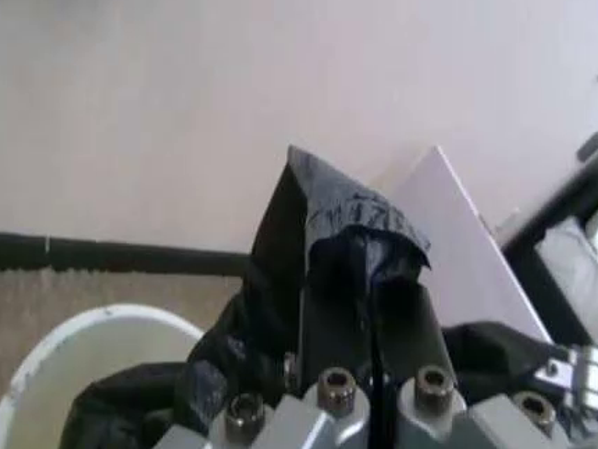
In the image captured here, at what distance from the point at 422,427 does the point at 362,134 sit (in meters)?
0.833

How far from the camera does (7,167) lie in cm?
56.4

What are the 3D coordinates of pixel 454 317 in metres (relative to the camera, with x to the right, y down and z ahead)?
(0.337, 0.151, 0.951)

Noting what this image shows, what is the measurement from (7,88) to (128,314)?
25.0 centimetres

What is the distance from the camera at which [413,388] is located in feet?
0.300

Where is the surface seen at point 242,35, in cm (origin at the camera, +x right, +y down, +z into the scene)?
(-7.2, -18.5, 60.9)

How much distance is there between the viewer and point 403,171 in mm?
1085

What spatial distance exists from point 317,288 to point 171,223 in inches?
27.81

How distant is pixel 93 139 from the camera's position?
600 millimetres

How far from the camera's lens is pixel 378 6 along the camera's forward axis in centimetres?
69.0

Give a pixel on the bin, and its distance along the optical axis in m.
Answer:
(56, 392), 0.387 m

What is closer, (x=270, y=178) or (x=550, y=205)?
(x=270, y=178)

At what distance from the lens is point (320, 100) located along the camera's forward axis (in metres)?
0.772

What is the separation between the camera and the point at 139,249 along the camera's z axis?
78.8 centimetres

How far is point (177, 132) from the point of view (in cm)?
66.5

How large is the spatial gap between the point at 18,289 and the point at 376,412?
688 mm

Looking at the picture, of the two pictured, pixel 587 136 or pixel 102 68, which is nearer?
pixel 102 68
